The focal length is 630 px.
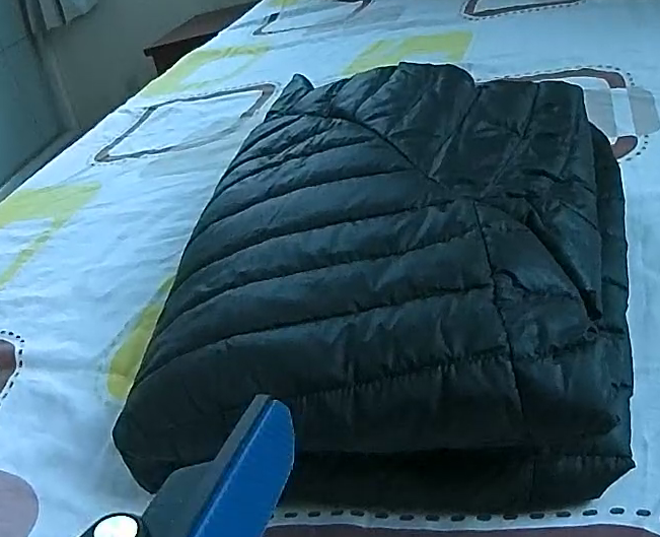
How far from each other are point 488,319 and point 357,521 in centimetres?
12.1

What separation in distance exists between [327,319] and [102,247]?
32.1 cm

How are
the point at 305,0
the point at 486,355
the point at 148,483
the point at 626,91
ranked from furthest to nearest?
the point at 305,0 > the point at 626,91 > the point at 148,483 > the point at 486,355

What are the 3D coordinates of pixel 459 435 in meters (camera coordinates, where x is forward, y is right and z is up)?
(0.249, 0.051, -0.069)

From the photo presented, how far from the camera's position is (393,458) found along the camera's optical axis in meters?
0.28

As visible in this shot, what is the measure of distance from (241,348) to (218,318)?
2.7 centimetres

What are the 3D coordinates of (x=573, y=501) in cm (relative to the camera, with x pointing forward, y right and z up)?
(26.4, 10.8, -11.1)

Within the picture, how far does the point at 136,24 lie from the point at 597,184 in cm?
240.4

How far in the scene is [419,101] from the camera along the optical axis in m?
0.45

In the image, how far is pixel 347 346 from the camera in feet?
0.88

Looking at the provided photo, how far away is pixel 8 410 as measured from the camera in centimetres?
38.2

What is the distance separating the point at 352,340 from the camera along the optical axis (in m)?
0.27

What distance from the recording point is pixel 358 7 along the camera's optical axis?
118.2cm

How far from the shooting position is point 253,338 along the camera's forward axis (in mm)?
291

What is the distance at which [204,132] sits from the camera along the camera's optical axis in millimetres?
718

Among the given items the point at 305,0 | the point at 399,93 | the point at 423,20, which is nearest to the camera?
the point at 399,93

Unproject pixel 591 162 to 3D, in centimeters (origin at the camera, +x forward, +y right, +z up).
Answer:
(36.8, 16.3, 6.7)

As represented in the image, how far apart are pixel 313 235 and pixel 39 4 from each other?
8.630 feet

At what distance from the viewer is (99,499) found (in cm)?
30.5

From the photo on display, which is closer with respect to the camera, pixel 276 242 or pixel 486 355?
pixel 486 355

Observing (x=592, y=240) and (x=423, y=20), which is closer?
(x=592, y=240)

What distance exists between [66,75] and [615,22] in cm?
248.7

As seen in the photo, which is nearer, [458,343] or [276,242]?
[458,343]
